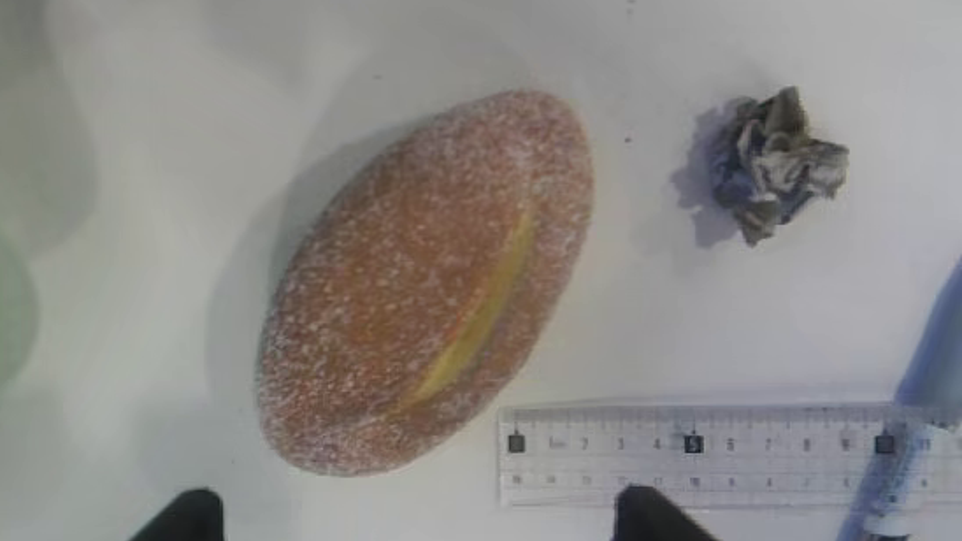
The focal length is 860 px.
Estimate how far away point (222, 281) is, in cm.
25.9
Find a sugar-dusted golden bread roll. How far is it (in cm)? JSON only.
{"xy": [422, 288], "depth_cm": 19.2}
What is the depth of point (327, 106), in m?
0.255
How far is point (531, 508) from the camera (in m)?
0.255
